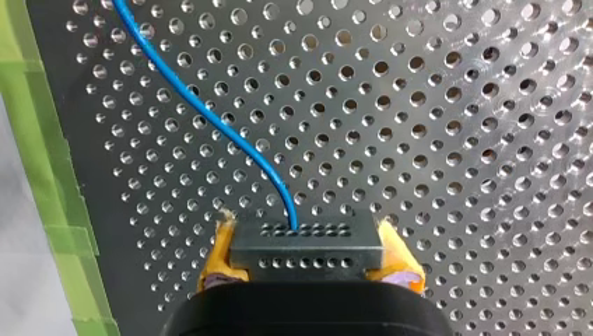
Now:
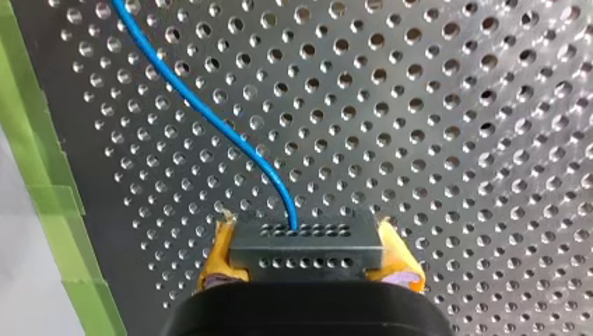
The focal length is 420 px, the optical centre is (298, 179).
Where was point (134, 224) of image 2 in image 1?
[146, 266]
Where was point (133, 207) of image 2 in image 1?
[146, 250]
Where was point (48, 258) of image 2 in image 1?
[60, 296]
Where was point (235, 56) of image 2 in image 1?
[250, 112]
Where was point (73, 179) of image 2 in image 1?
[89, 221]
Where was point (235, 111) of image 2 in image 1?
[248, 162]
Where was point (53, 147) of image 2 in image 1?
[72, 191]
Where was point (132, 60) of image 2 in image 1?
[152, 113]
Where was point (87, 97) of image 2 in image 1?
[108, 145]
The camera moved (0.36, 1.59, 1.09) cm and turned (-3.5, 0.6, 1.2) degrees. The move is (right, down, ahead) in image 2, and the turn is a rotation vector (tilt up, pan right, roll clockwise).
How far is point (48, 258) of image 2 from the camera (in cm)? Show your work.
Same point in image 1: (60, 296)
Lens distortion: small
With the camera's turn undone = (60, 296) rotated by (3.5, -0.6, -1.2) degrees = (60, 274)
Shift in y = 274 - 258 = 16 px
Pixels from centre = 274 - 179 = 95 px
Depth = (focal length * move down - pixels from centre * move ahead) / shift = (420 * 1.59 - 95 * 1.09) / 16 = (667.8 - 103.55) / 16 = 564.25 / 16 = 35.3 cm
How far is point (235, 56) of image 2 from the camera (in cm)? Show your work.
Same point in image 1: (250, 112)
Lens distortion: small
With the camera's turn undone = (250, 112) rotated by (3.5, -0.6, -1.2) degrees = (243, 86)
Shift in y = 86 - 56 = 30 px
Pixels from centre = 86 - 179 = -93 px
Depth = (focal length * move down - pixels from centre * move ahead) / shift = (420 * 1.59 - (-93) * 1.09) / 30 = (667.8 - (-101.37)) / 30 = 769.17 / 30 = 25.6 cm
